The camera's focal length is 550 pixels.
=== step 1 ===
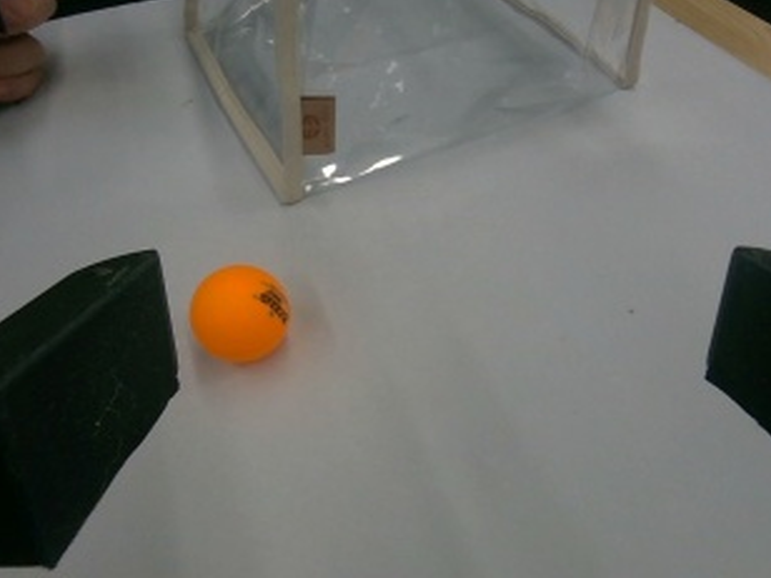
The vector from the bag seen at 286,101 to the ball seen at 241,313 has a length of 107 mm.
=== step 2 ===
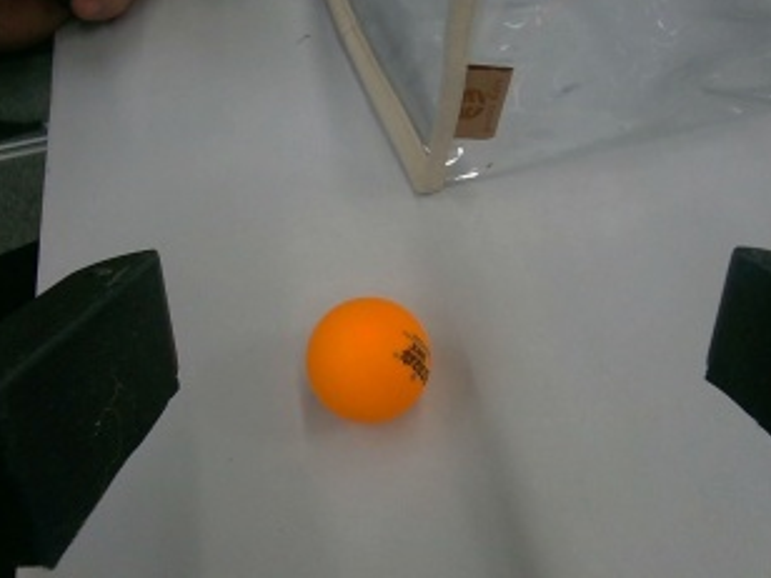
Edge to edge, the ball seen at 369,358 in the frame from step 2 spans 38 mm.
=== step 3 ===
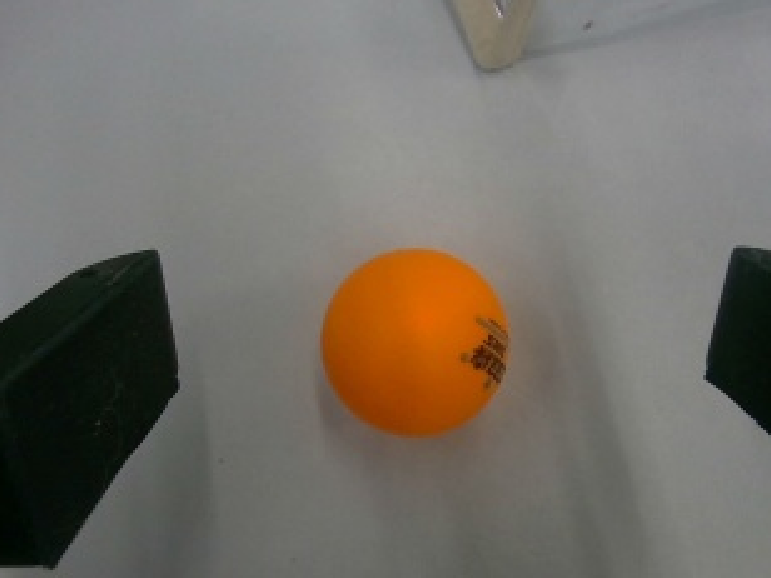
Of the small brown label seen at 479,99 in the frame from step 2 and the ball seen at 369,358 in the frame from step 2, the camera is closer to the ball.
